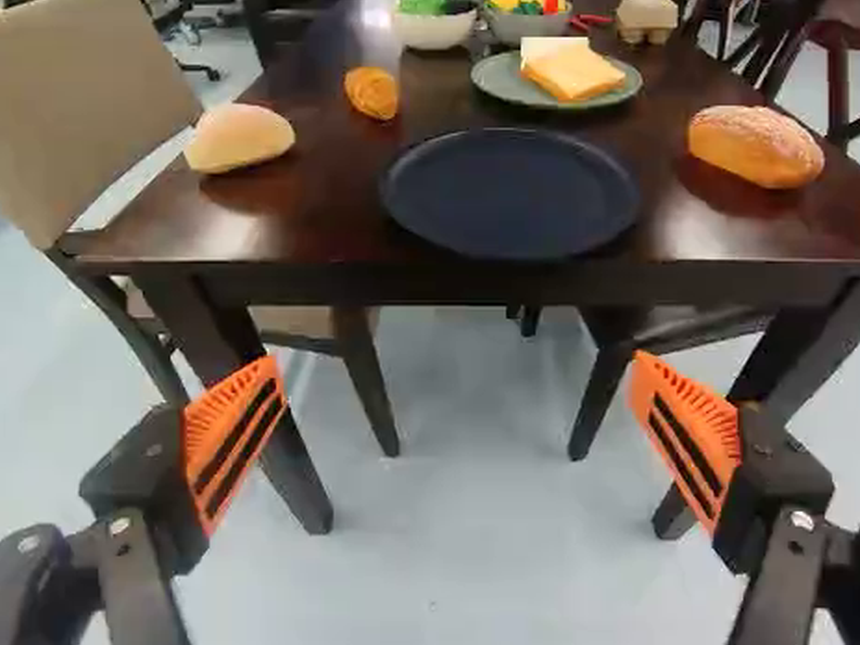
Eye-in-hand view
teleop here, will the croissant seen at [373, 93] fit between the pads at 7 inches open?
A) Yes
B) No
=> A)
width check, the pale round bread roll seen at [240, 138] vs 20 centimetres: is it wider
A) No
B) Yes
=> A)
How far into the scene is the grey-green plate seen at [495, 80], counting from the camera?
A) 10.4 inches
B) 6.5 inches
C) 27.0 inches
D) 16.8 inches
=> C)
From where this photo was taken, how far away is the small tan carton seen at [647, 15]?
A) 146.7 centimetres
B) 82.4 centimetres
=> B)
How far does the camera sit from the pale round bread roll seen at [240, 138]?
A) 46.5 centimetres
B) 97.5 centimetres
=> A)
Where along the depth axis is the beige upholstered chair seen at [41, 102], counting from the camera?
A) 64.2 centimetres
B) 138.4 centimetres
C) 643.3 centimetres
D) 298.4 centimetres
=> A)
